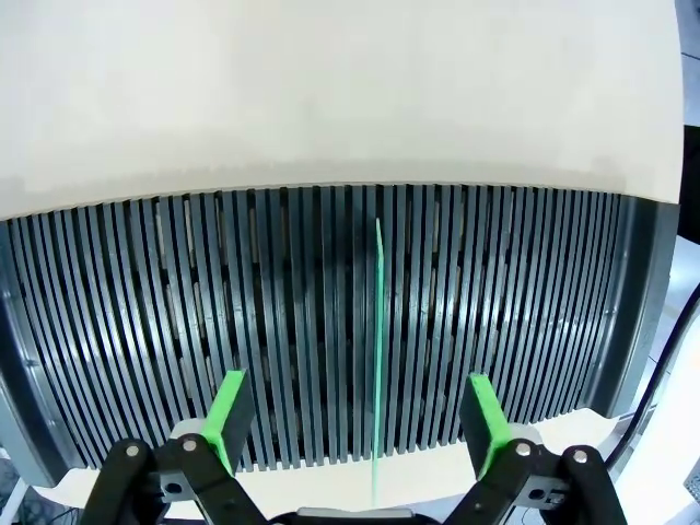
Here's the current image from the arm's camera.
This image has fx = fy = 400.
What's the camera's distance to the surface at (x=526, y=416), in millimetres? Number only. 263
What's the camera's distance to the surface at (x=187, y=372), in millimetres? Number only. 202
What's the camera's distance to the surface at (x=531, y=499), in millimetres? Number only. 85
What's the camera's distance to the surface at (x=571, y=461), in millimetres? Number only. 82
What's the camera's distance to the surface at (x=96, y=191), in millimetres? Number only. 184
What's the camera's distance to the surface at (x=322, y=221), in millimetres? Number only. 193
